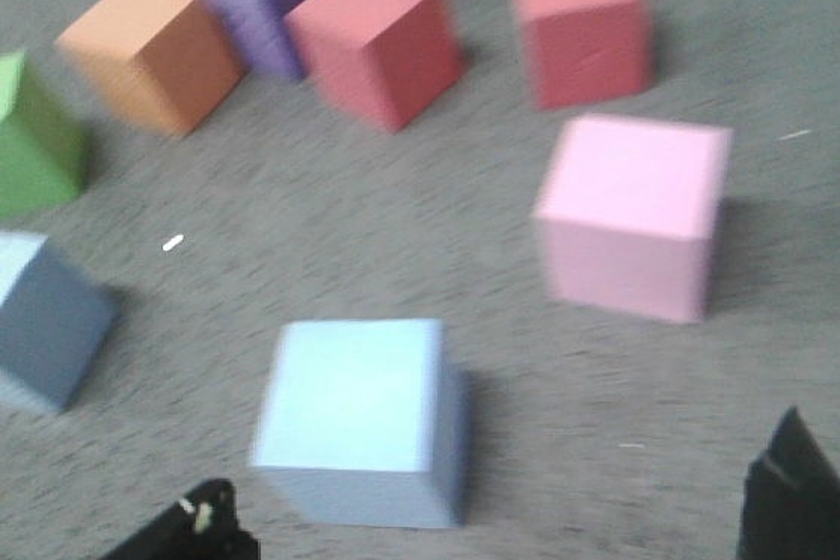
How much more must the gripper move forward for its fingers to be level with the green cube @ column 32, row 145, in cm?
30.9 cm
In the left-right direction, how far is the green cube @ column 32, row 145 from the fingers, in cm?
left 24.4 cm
